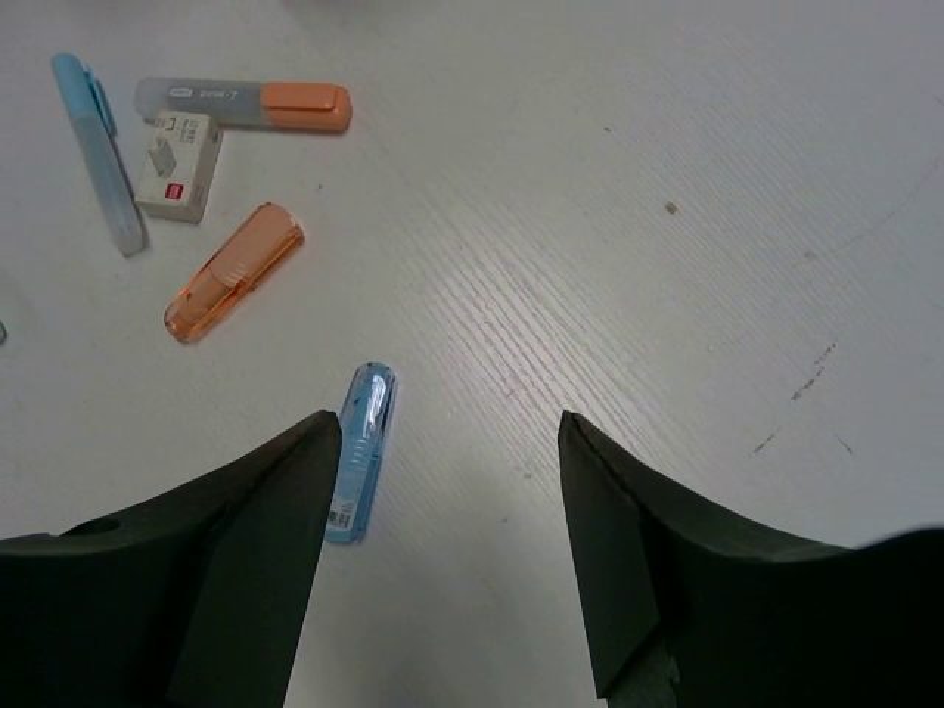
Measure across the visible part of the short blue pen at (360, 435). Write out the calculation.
Physical size ~ 8.6 cm
Endpoints: (338, 544), (375, 363)
Size in the image = sqrt((375 - 338)**2 + (544 - 363)**2) = 185 px
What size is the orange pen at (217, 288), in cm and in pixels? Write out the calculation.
Physical size ~ 8.6 cm
Endpoints: (171, 335), (290, 216)
Size in the image = sqrt((290 - 171)**2 + (335 - 216)**2) = 168 px
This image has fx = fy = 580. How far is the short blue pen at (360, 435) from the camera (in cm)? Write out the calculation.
Depth = focal length * physical size / size in the image = 580 * 8.6 / 185 = 27.0 cm
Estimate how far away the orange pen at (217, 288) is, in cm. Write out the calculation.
Depth = focal length * physical size / size in the image = 580 * 8.6 / 168 = 29.7 cm
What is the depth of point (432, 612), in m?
0.27
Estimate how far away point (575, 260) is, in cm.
29.8
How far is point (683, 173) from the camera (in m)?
0.30
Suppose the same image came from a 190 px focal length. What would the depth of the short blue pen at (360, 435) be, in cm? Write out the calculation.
Depth = focal length * physical size / size in the image = 190 * 8.6 / 185 = 8.8 cm
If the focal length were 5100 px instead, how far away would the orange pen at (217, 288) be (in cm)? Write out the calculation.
Depth = focal length * physical size / size in the image = 5100 * 8.6 / 168 = 261.1 cm
